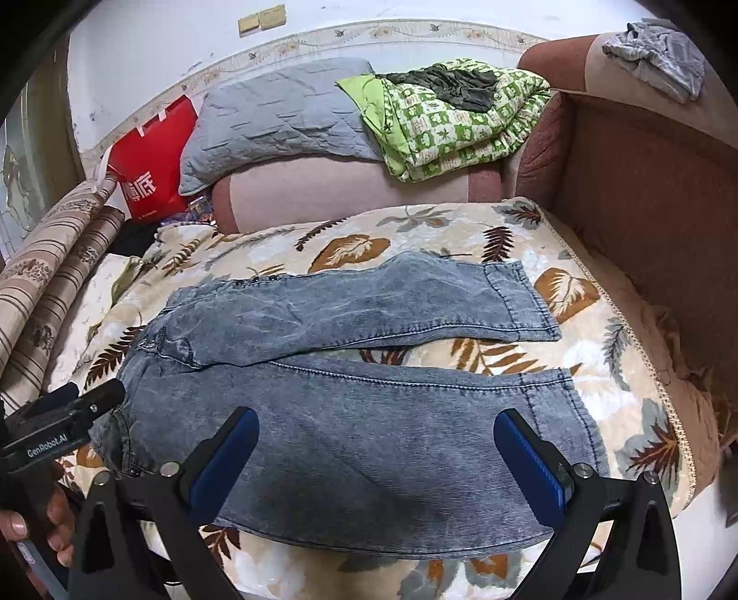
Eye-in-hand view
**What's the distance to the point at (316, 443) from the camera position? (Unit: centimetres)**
24.0 centimetres

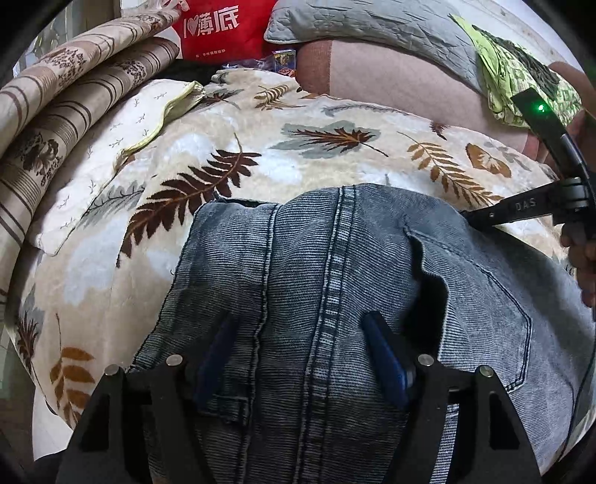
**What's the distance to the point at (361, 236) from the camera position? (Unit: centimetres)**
11.0 centimetres

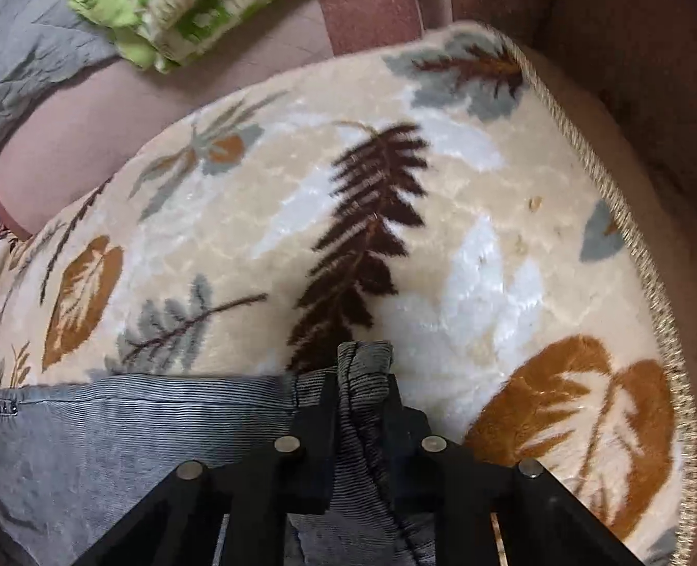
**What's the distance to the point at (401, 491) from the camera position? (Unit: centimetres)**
6.4 centimetres

